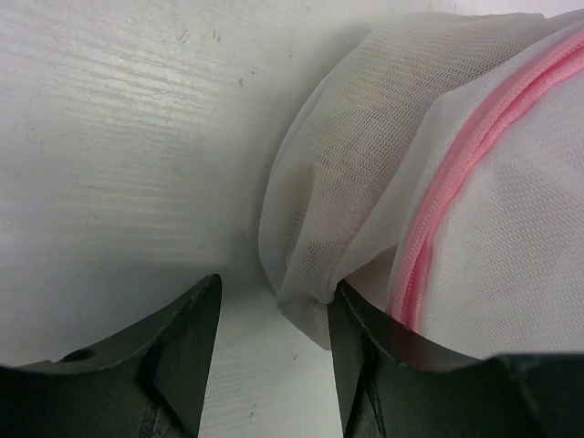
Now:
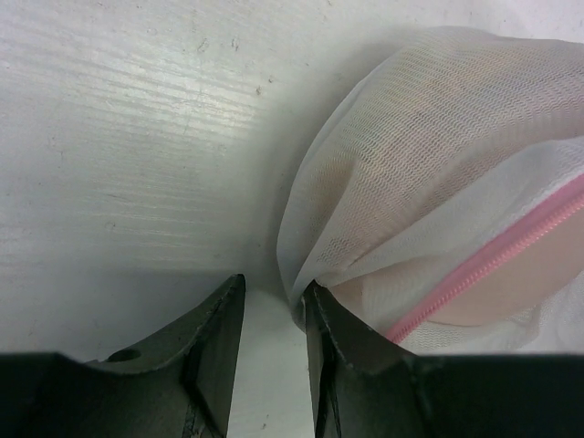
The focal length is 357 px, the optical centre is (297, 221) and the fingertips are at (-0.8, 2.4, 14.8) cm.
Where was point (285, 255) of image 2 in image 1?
[266, 253]
